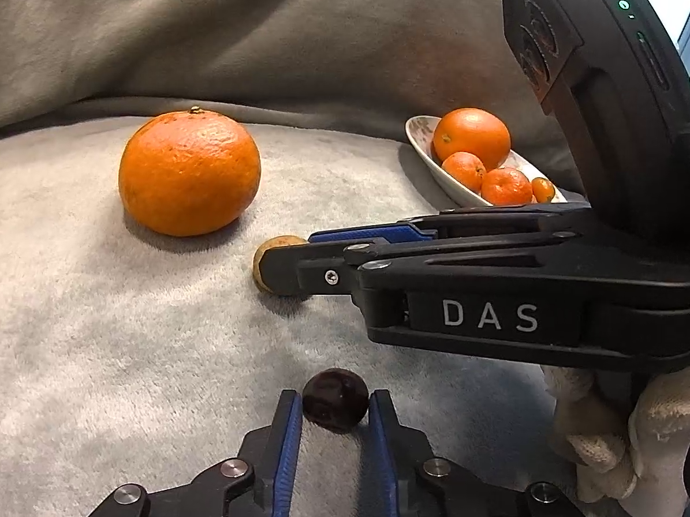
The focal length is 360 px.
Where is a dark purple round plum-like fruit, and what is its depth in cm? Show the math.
Position in the image: (334, 393)
Edge pixels: (324, 427), (346, 370)
Size in the image = √((346 − 324)² + (427 − 370)²) = 61 px
Physical size ≈ 2.2 cm
Depth = focal length × physical size ÷ size in the image = 360 × 2.2 ÷ 61 = 13.0 cm
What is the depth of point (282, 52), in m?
0.22
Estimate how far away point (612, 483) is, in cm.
9.3
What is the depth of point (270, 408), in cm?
12.3
